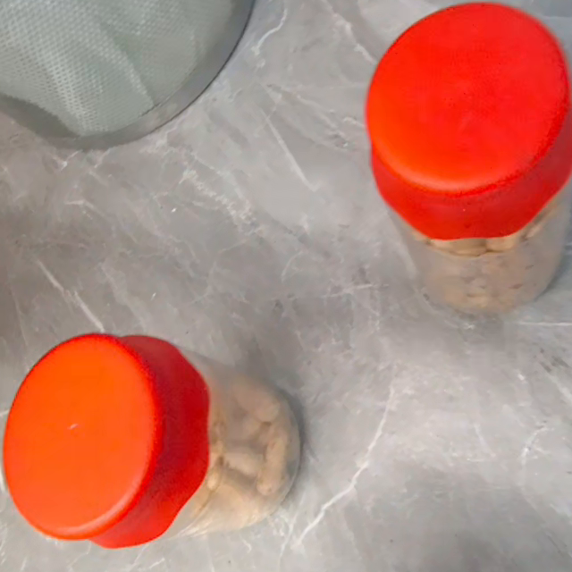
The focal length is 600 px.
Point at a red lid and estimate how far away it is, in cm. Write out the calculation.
Pixel: (109, 407)
Opposite edges: (4, 436), (207, 445)
Span in pixels = sqrt((207 - 4)^2 + (445 - 436)^2) = 203 px
Actual span: about 7.2 cm
Depth = focal length * actual span / span in pixels = 600 * 7.2 / 203 = 21.3 cm
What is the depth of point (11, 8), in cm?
29.6
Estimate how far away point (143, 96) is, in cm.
37.8
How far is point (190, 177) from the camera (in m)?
0.38
